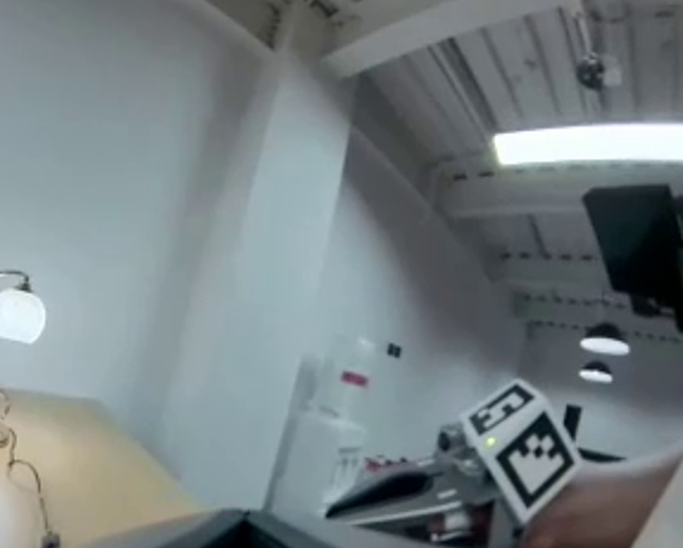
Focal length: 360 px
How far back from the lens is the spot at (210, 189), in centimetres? About 151.3 centimetres.
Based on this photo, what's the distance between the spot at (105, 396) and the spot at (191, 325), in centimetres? About 45.8 centimetres.
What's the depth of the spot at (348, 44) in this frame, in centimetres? About 174.1 centimetres.
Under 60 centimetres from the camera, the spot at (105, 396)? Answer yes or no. No.
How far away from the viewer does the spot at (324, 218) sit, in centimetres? About 181.3 centimetres.
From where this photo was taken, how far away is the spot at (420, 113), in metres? About 2.797 metres.
